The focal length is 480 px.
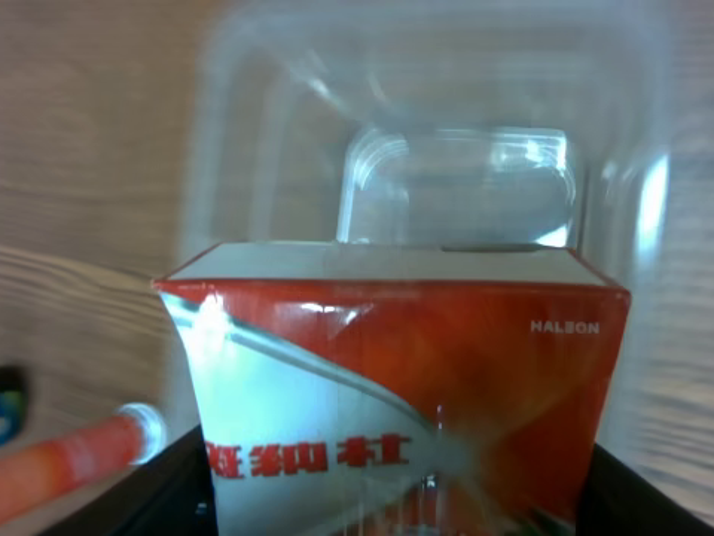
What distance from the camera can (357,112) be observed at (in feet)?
0.833

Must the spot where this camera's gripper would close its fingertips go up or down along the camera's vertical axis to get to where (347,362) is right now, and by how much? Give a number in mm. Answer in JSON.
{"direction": "up", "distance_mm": 22}

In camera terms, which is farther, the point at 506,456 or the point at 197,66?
the point at 197,66

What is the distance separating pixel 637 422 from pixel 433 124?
0.545ft

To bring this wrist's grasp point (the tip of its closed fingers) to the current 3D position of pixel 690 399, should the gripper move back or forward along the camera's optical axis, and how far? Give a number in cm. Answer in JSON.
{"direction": "forward", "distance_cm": 10.2}

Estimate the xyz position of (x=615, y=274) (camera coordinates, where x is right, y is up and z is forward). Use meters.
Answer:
(0.115, -0.003, 0.208)

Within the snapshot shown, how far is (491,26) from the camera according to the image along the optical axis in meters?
0.230

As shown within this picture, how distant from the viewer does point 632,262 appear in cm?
20.5

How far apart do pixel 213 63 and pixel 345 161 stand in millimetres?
107

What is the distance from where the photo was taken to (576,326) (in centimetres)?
6.0

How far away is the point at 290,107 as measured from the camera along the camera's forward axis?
26.9cm

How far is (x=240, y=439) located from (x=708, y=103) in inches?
9.04

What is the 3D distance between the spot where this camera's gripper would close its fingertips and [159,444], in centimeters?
24.4

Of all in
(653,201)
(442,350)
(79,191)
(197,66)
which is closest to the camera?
(442,350)

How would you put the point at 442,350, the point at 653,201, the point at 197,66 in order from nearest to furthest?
the point at 442,350 → the point at 653,201 → the point at 197,66

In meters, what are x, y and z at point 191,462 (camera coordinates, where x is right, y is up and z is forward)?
(-0.025, -0.030, 0.074)

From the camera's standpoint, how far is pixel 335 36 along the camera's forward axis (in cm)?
26.0

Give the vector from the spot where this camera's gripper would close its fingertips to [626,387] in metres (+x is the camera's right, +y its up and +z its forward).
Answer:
(0.114, -0.018, 0.111)

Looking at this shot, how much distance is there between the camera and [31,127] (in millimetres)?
343

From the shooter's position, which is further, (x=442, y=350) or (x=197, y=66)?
(x=197, y=66)

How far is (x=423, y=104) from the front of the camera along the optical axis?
0.241 metres

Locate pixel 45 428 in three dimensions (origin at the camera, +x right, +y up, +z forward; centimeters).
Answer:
(-21.1, -10.9, 33.6)

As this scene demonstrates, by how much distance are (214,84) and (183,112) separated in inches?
1.05

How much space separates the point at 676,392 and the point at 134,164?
0.320 metres

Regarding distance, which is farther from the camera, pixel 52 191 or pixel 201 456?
pixel 52 191

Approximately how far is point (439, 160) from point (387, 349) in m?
0.190

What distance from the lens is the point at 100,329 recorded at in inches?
12.53
